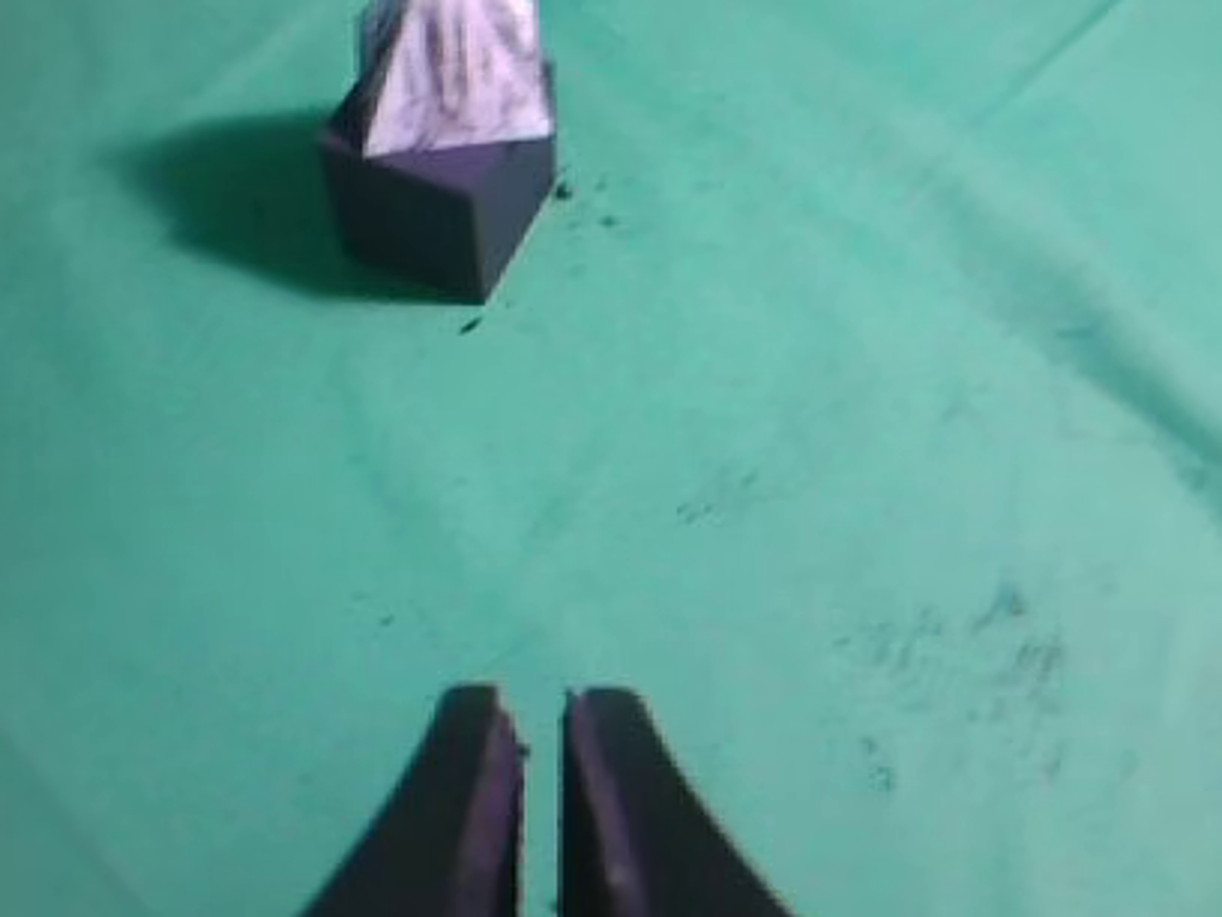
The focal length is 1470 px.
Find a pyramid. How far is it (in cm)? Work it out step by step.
Pixel: (435, 151)
Edge pixels: (354, 84), (554, 147)
Apparent span = √((554 - 354)² + (147 - 84)²) = 210 px
True span ≈ 7.1 cm
Distance = focal length · true span / apparent span = 1470 · 7.1 / 210 = 49.7 cm
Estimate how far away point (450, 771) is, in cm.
9.8
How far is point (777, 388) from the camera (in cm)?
48.6
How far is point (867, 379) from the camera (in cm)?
48.6
